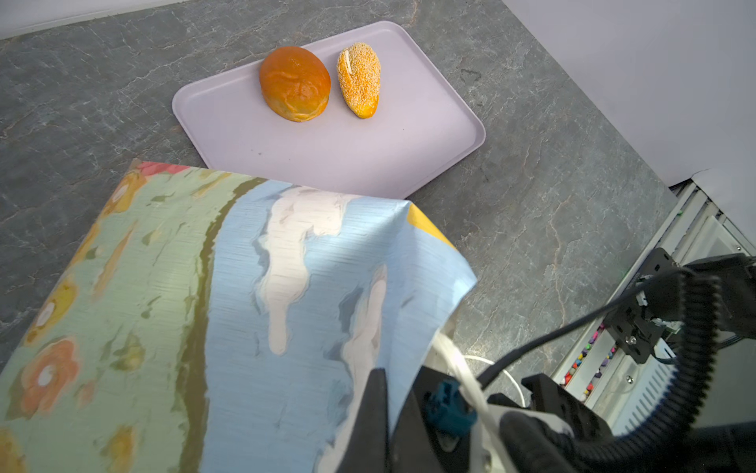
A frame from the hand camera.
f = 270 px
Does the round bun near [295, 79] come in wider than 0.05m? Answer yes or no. yes
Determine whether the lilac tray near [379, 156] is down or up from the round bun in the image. down
